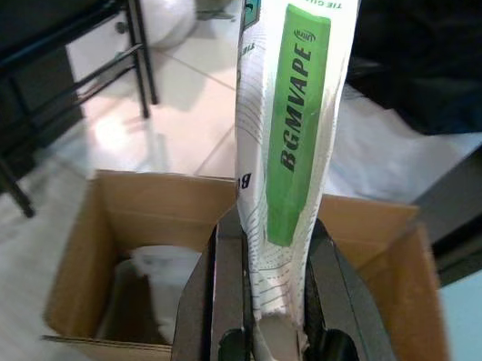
Lengthwise, the green label at pixel (306, 32) comes in at around 2in.
By my estimate, the green label at pixel (306, 32) is 3in from the camera.
The cardboard box at pixel (404, 280) lies at roughly 19in from the camera.
